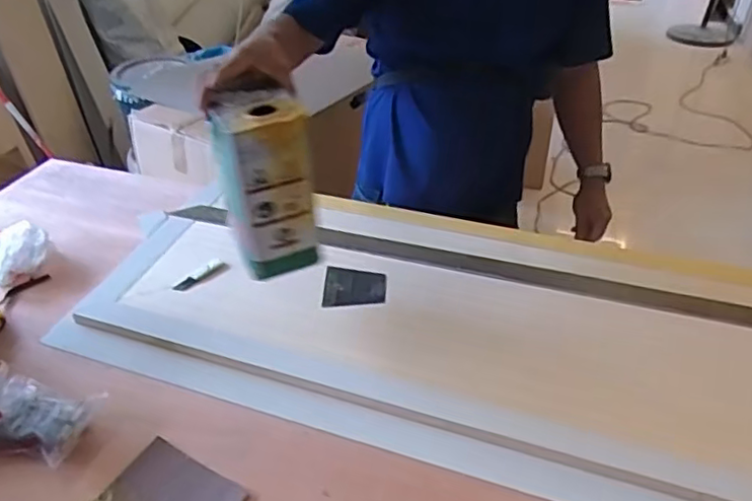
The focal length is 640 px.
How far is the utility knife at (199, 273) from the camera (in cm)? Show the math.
Opposite edges: (175, 290), (223, 261)
True span across the view ≈ 9.5 cm
Apparent span = sqrt((223 - 175)^2 + (290 - 261)^2) = 56 px
Depth = focal length * true span / apparent span = 640 * 9.5 / 56 = 108.6 cm
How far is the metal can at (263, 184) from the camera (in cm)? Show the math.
Opposite edges: (253, 90), (281, 275)
True span across the view ≈ 25.5 cm
Apparent span = sqrt((281 - 253)^2 + (275 - 90)^2) = 187 px
Depth = focal length * true span / apparent span = 640 * 25.5 / 187 = 87.3 cm
